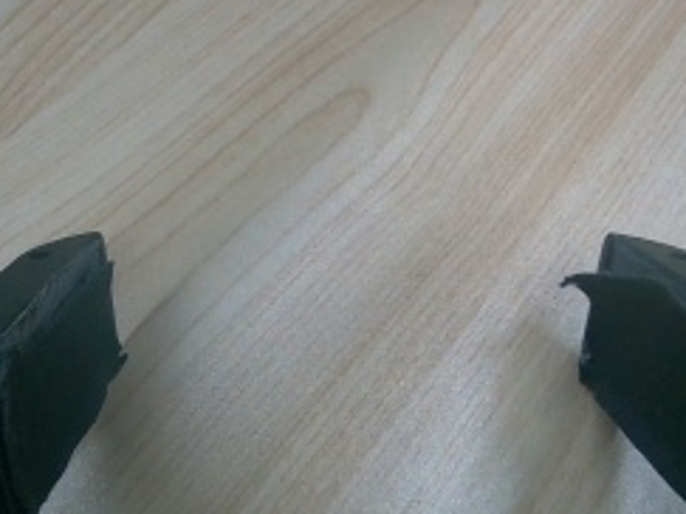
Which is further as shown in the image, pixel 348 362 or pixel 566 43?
pixel 566 43

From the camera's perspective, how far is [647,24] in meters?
0.140

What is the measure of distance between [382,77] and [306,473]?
80 millimetres

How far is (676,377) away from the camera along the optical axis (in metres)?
0.076

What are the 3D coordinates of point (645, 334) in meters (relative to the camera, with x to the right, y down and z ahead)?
(0.039, 0.010, 0.080)

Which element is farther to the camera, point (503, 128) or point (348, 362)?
point (503, 128)

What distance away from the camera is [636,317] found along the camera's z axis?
82mm

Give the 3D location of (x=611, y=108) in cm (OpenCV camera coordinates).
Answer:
(5.4, -3.0, 12.9)

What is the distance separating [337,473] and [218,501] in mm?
18

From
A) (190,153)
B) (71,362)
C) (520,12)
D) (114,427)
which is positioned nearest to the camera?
(71,362)

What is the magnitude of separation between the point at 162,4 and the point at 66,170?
4.6 centimetres

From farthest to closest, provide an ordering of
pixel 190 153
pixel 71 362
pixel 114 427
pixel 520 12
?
pixel 520 12 → pixel 190 153 → pixel 114 427 → pixel 71 362

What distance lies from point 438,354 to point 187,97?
0.231 feet

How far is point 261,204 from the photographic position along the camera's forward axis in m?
0.113

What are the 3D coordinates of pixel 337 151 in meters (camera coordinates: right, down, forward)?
(-0.001, -0.020, 0.119)

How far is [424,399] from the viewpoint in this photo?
9.9cm

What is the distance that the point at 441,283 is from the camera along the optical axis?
0.355ft

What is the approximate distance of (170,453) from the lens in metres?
0.092

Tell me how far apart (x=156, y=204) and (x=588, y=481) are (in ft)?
0.283

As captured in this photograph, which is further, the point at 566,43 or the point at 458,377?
the point at 566,43

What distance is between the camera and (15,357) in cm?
6.1

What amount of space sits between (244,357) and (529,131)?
0.235 ft

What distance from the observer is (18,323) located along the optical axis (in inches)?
2.48
